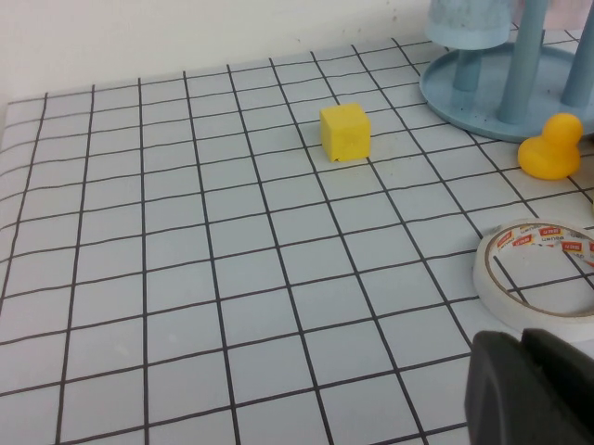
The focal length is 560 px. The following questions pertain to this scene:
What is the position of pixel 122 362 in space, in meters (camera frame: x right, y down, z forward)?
(-0.109, 0.083, 0.351)

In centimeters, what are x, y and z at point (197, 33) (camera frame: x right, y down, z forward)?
(-11.2, -21.5, 62.8)

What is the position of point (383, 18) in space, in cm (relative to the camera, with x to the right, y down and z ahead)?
(10.1, -25.1, 67.6)

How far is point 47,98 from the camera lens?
61.5cm

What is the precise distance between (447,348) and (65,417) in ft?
0.748

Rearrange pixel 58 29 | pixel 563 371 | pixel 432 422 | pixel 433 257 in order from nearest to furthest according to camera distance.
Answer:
pixel 563 371
pixel 432 422
pixel 433 257
pixel 58 29

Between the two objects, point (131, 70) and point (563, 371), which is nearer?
point (563, 371)

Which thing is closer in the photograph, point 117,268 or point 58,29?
point 117,268

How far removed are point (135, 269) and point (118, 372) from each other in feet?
0.290

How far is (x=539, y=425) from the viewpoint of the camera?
0.080 metres

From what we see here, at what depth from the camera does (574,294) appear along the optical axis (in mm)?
376

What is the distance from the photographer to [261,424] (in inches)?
12.43

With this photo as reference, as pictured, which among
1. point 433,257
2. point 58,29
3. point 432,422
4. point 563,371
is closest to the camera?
point 563,371

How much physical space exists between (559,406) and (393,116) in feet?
1.618

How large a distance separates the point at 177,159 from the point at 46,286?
0.168m

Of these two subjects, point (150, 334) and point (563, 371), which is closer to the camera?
point (563, 371)

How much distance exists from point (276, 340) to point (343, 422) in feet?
0.227

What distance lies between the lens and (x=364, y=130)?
1.584 feet

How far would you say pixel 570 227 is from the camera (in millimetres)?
398

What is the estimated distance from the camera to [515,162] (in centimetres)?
48.8

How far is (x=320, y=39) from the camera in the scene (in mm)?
671

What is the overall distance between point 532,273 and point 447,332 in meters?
0.083

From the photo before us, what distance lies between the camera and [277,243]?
426 mm
